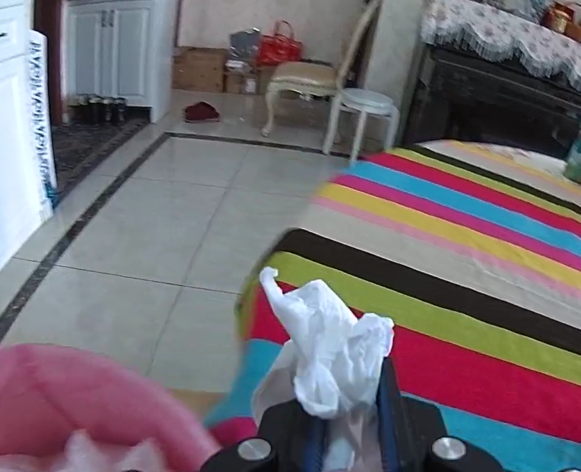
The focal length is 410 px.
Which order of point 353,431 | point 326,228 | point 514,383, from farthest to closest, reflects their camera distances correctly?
point 326,228, point 514,383, point 353,431

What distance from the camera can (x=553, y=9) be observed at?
74.92 inches

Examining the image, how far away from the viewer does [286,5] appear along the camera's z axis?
352.3cm

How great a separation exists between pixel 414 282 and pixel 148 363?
3.383 ft

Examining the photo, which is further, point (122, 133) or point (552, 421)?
point (122, 133)

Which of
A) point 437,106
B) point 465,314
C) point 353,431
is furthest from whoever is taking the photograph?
point 437,106

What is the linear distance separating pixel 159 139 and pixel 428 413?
2.819 meters

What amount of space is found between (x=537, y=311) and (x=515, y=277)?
2.22 inches

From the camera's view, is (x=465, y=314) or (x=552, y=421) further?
(x=465, y=314)

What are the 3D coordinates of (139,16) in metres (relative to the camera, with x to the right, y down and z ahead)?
(-1.118, -1.561, 2.479)

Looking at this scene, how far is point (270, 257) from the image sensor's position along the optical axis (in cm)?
39.8

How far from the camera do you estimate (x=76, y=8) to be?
2422 mm

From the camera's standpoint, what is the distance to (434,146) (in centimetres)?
74.5

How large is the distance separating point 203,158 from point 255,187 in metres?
0.481

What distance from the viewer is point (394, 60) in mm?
2466

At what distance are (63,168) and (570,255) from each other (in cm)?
248.4

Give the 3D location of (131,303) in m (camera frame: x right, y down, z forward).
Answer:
(-0.576, 0.226, 1.375)

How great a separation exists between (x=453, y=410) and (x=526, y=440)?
6.2cm

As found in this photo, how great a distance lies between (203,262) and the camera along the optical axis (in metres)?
1.607

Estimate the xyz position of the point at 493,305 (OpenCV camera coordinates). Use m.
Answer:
(0.198, 0.067, 0.362)

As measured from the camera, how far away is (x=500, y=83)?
2.107m

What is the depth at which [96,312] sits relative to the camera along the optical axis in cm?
131.6

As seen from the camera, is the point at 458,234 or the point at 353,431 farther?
the point at 458,234
